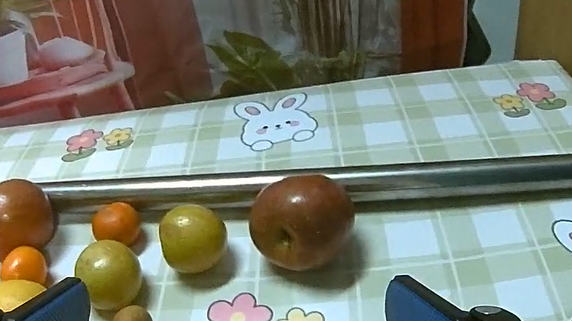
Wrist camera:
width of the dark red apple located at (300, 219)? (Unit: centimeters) 6.5
